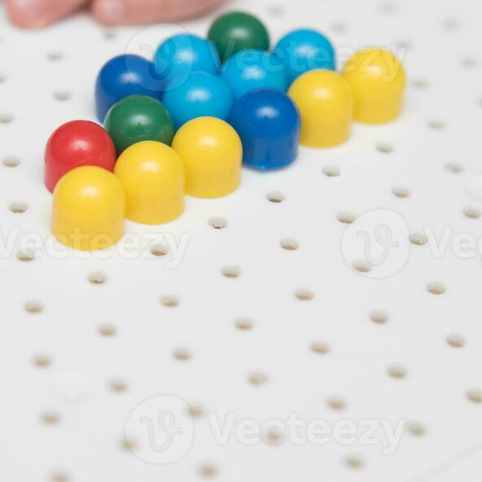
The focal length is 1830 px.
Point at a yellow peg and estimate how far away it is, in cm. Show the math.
Pixel: (151, 182)
Edge pixels: (141, 142), (162, 223)
Apparent span = √((162 − 141)² + (223 − 142)²) = 84 px
Actual span ≈ 1.3 cm
Depth = focal length × actual span ÷ apparent span = 1830 × 1.3 ÷ 84 = 28.3 cm
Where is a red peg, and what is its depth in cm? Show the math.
Pixel: (76, 150)
Edge pixels: (44, 165), (110, 134)
Apparent span = √((110 − 44)² + (165 − 134)²) = 73 px
Actual span ≈ 1.1 cm
Depth = focal length × actual span ÷ apparent span = 1830 × 1.1 ÷ 73 = 27.6 cm
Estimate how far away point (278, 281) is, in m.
0.26
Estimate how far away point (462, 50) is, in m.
0.31
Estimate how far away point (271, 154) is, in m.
0.28
